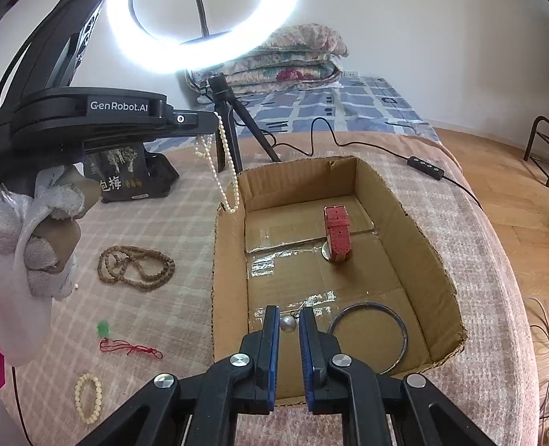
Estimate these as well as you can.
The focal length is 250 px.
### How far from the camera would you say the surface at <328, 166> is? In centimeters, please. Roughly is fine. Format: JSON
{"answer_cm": 31}

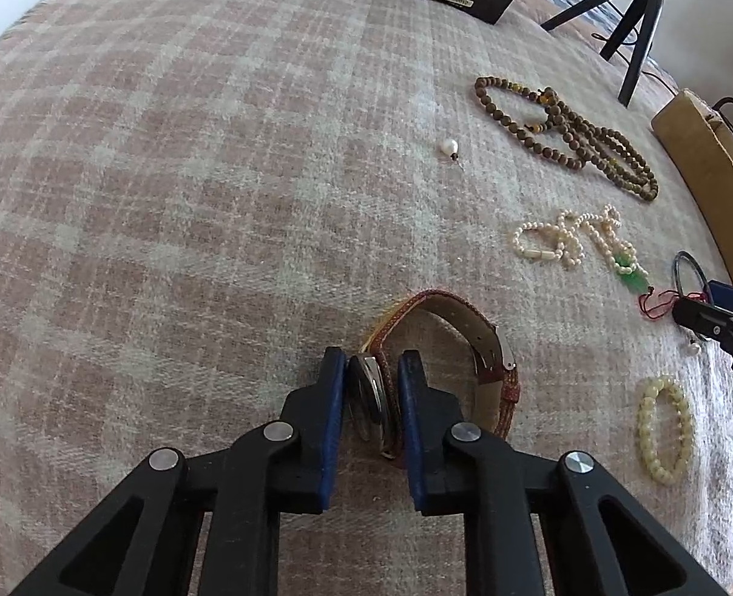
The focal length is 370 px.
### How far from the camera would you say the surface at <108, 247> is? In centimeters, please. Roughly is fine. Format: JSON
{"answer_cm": 11}

